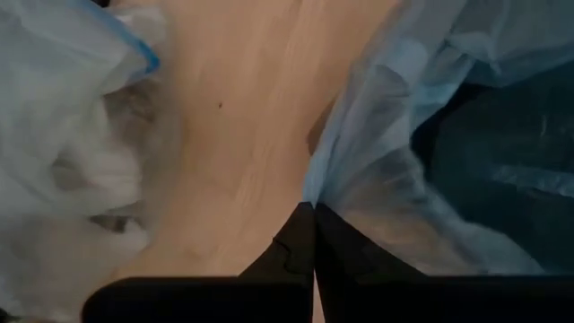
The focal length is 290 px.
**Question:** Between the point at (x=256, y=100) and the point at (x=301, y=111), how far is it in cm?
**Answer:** 5.6 cm

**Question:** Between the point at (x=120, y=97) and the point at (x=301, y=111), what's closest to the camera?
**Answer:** The point at (x=120, y=97) is closer to the camera.

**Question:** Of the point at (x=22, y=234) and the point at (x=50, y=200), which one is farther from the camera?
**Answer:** The point at (x=22, y=234) is the more distant one.

